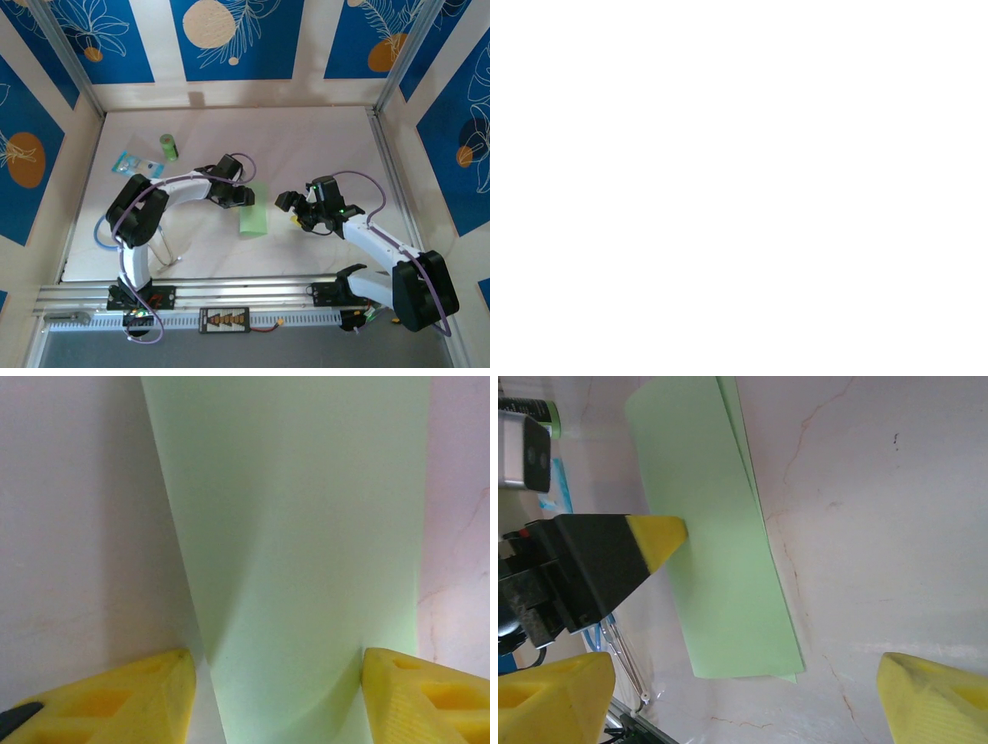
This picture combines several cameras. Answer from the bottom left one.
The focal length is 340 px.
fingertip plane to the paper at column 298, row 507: 23 mm
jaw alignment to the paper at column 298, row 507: 6 mm right / 38 mm up
